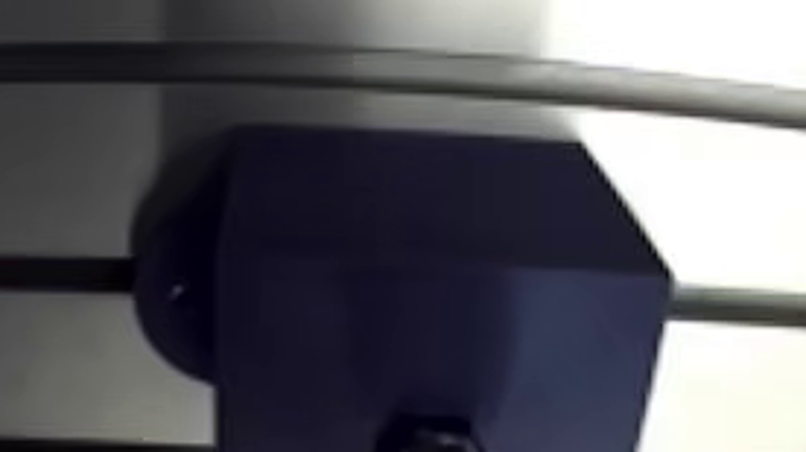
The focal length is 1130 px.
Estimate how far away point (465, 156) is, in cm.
22.0
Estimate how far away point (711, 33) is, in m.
0.22
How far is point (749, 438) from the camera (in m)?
0.27
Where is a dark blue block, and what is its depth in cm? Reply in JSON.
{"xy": [439, 290], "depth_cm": 17.7}
